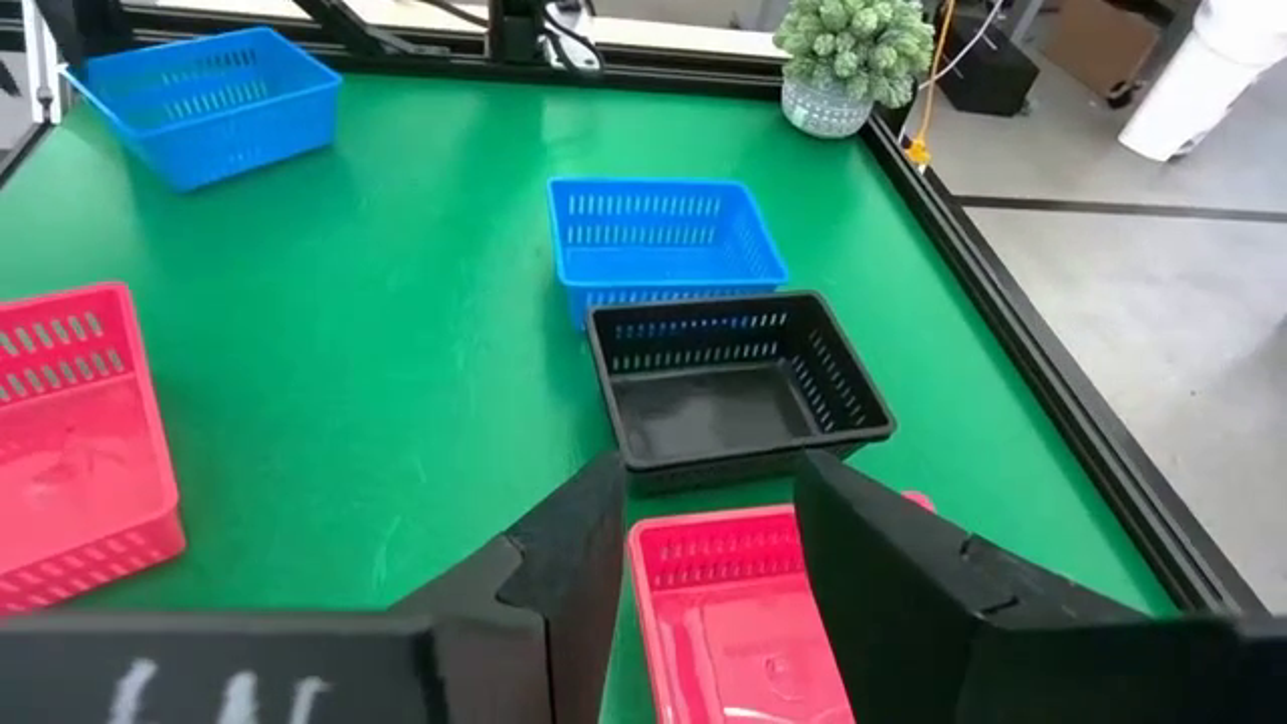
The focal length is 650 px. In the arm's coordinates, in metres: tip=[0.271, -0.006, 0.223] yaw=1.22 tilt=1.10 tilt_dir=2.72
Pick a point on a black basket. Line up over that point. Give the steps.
Black basket: pixel (734, 383)
Going straight down, the gripper lands: below the picture
Error right in the picture ≈ 0.075 m
Error up in the picture ≈ 0.218 m
Picture right, in the arm's axes = (cos(yaw), sin(yaw)) = (cos(1.22), sin(1.22)) = (0.344, 0.939)
Picture up, in the arm's axes = (-sin(yaw), cos(yaw)) = (-0.939, 0.344)
Move = error right × picture right + error up × picture up = 0.075 × (0.344, 0.939) + 0.218 × (-0.939, 0.344) = (-0.179, 0.145) m
New position = tip + move = (0.271, -0.006) + (-0.179, 0.145) = (0.092, 0.139) m
Length of the move = √((-0.179)² + 0.145²) = 0.230 m
Lined up already (within 0.02 m)? 0.230 ≥ 0.02, so no
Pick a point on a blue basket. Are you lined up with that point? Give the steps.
Blue basket: pixel (658, 240)
Going straight down, the gripper lands: below the picture
Error right in the picture ≈ 0.026 m
Error up in the picture ≈ 0.348 m
Picture right, in the arm's axes = (cos(yaw), sin(yaw)) = (cos(1.22), sin(1.22)) = (0.344, 0.939)
Picture up, in the arm's axes = (-sin(yaw), cos(yaw)) = (-0.939, 0.344)
Move = error right × picture right + error up × picture up = 0.026 × (0.344, 0.939) + 0.348 × (-0.939, 0.344) = (-0.318, 0.144) m
New position = tip + move = (0.271, -0.006) + (-0.318, 0.144) = (-0.047, 0.138) m
Length of the move = √((-0.318)² + 0.144²) = 0.349 m
Lined up (within 0.02 m)? 0.349 ≥ 0.02, so no
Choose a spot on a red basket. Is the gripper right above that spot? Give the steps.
Red basket: pixel (61, 550)
Going straight down, the gripper lands: below the picture
Error right in the picture ≈ -0.220 m
Error up in the picture ≈ 0.058 m
Picture right, in the arm's axes = (cos(yaw), sin(yaw)) = (cos(1.22), sin(1.22)) = (0.344, 0.939)
Picture up, in the arm's axes = (-sin(yaw), cos(yaw)) = (-0.939, 0.344)
Move = error right × picture right + error up × picture up = -0.220 × (0.344, 0.939) + 0.058 × (-0.939, 0.344) = (-0.130, -0.187) m
New position = tip + move = (0.271, -0.006) + (-0.130, -0.187) = (0.141, -0.193) m
Length of the move = √((-0.130)² + (-0.187)²) = 0.228 m
Lined up (within 0.02 m)? 0.228 ≥ 0.02, so no
